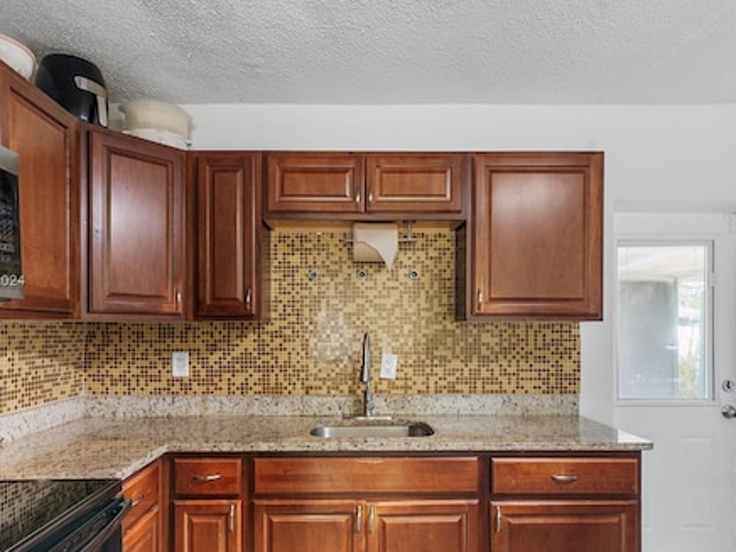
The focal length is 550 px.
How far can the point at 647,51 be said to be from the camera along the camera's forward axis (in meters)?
2.25

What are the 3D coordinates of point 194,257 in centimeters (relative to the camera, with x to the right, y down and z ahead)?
(-76, -8, 238)

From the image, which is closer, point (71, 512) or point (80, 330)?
point (71, 512)

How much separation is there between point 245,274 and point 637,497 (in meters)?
1.80

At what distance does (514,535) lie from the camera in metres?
2.11

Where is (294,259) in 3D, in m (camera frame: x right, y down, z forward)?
(-0.36, -0.08, 2.70)

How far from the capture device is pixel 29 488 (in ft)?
4.82

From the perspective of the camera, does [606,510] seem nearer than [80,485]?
No

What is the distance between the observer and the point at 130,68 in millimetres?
2337

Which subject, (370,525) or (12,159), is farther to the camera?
(370,525)

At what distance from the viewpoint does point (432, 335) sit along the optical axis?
8.89 feet

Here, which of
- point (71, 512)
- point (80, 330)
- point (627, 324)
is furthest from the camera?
point (627, 324)

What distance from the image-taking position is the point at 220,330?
8.74ft

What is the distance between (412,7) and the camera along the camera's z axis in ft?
6.28

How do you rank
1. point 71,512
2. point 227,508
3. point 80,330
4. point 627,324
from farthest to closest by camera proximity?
1. point 627,324
2. point 80,330
3. point 227,508
4. point 71,512

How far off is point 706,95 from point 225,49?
2.25m

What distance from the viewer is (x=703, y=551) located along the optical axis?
3.04 metres

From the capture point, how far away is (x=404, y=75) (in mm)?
2431

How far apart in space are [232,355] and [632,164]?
7.23 ft

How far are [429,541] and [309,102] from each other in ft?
6.68

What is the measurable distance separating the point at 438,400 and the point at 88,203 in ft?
5.78

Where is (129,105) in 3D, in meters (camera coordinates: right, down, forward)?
(-1.05, -0.75, 2.40)

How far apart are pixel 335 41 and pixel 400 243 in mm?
988
